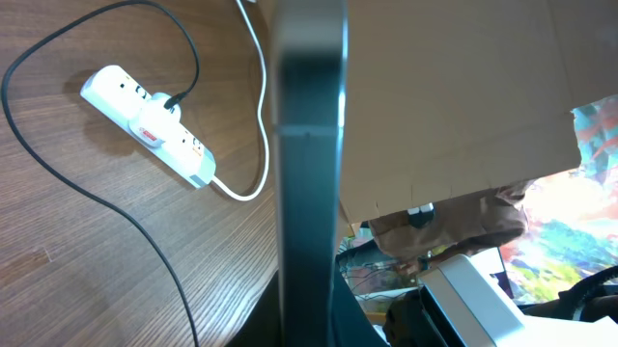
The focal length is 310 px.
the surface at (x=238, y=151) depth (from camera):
62.2 centimeters
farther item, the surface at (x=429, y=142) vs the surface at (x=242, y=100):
The surface at (x=429, y=142)
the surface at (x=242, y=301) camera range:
51.9 centimeters
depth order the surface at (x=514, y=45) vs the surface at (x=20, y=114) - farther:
The surface at (x=514, y=45)
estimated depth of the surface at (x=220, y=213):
52.9 centimeters
